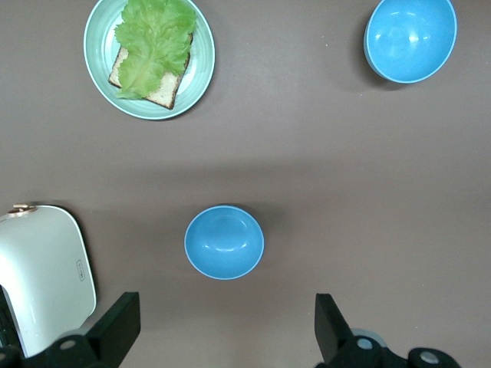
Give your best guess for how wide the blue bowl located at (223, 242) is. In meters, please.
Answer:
0.137 meters.
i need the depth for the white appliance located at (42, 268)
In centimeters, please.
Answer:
42.9 centimeters.
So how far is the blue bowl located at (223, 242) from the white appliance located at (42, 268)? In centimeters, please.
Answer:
28.3 centimeters.
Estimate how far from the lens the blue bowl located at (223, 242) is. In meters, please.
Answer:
0.552 meters.
